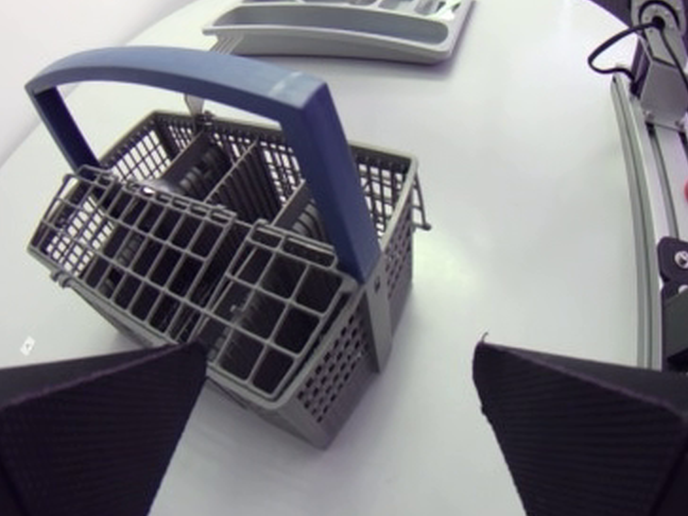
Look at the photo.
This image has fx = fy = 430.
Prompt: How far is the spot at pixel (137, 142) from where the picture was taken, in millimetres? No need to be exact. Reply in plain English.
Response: I'd estimate 295 millimetres.

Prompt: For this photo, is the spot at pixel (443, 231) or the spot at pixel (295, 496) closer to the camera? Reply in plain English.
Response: The nearer one is the spot at pixel (295, 496).

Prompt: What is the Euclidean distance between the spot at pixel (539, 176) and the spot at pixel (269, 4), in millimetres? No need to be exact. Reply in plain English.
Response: Close to 469 millimetres.

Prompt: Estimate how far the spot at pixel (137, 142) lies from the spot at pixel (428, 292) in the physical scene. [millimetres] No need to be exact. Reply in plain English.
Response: 250 millimetres or so.

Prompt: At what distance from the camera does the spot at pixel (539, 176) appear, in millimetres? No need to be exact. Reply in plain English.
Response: 362 millimetres.

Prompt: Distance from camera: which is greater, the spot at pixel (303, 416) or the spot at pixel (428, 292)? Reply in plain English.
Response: My answer is the spot at pixel (428, 292).

